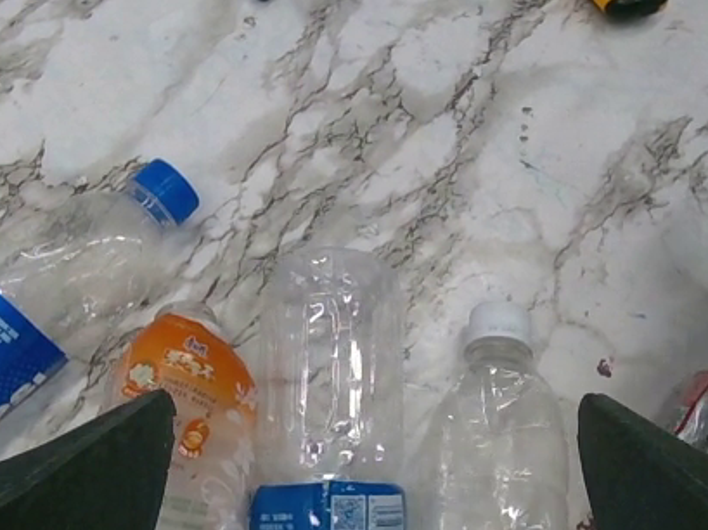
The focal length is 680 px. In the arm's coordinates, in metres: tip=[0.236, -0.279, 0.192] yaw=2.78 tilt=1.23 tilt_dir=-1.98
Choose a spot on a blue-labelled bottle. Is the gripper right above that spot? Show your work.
Blue-labelled bottle: pixel (328, 515)
Going straight down, the gripper lands at: (350, 479)
Error right in the image ≈ -0.009 m
Error up in the image ≈ -0.014 m
Image right, in the arm's axes = (cos(yaw), sin(yaw)) = (cos(2.78), sin(2.78)) = (-0.935, 0.354)
Image up, in the arm's axes = (-sin(yaw), cos(yaw)) = (-0.354, -0.935)
Move = error right * image right + error up * image up = -0.009 * (-0.935, 0.354) + (-0.014) * (-0.354, -0.935) = (0.013, 0.010) m
Target = tip + move = (0.236, -0.279) + (0.013, 0.010) = (0.249, -0.269) m
Distance to move = sqrt(0.013^2 + 0.010^2) = 0.016 m
Lined up (within 0.02 m)? 0.016 < 0.02, so yes
